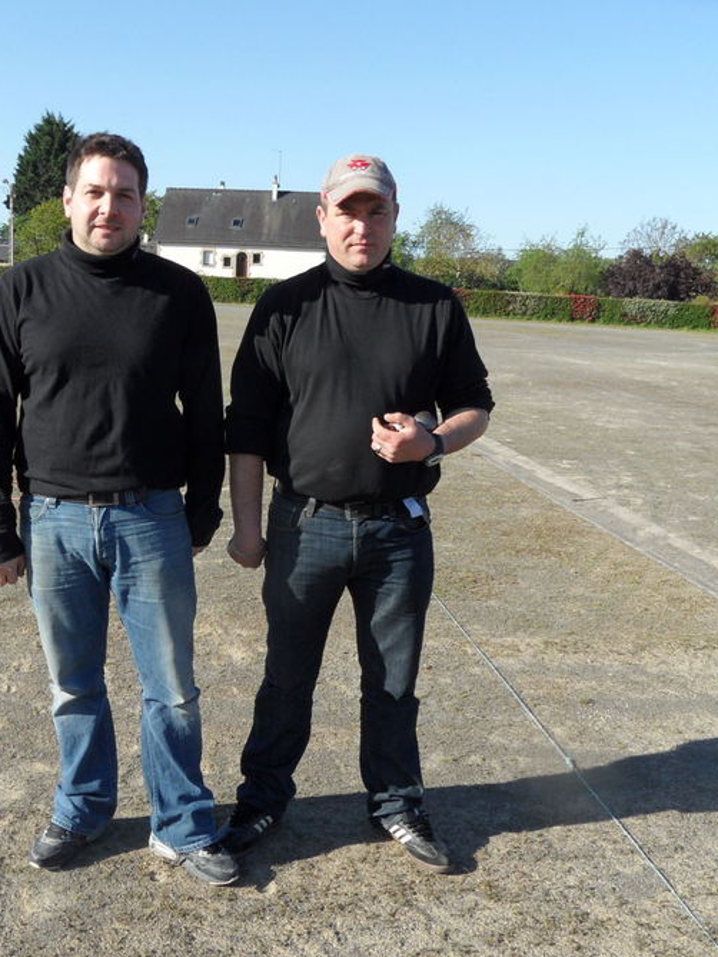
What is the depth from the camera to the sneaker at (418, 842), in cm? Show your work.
Edge pixels: (387, 816), (450, 872)
Actual size across the view: about 22.9 cm
Apparent size = sqrt((450 - 387)^2 + (872 - 816)^2) = 84 px
Focal length: about 950 px
Depth = focal length * actual size / apparent size = 950 * 22.9 / 84 = 259.0 cm
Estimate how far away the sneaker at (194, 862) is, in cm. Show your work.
Edge pixels: (150, 849), (239, 872)
Actual size across the view: about 24.3 cm
Apparent size = sqrt((239 - 150)^2 + (872 - 849)^2) = 92 px
Depth = focal length * actual size / apparent size = 950 * 24.3 / 92 = 250.9 cm
